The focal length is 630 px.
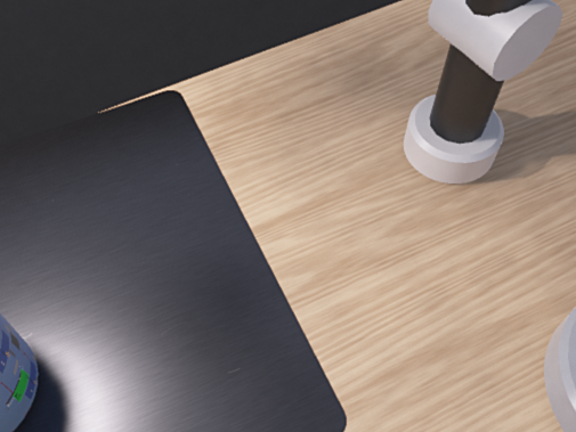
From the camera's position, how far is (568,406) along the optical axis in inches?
15.50

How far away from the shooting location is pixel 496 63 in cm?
39.7

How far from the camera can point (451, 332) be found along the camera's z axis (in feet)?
1.462

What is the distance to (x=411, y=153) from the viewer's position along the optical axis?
1.679 ft

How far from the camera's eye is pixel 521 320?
45.1cm

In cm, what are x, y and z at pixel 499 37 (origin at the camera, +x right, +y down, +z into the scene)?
(12.6, -10.8, 38.7)

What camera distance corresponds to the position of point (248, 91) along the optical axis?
0.568 m

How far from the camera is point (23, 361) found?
393mm

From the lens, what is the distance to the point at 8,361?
1.211 feet

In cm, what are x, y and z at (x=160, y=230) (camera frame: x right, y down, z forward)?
(-9.9, 1.1, 48.7)

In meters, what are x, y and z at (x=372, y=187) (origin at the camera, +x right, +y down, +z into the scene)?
(0.067, -0.023, 0.511)

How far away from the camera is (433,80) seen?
57.5 centimetres
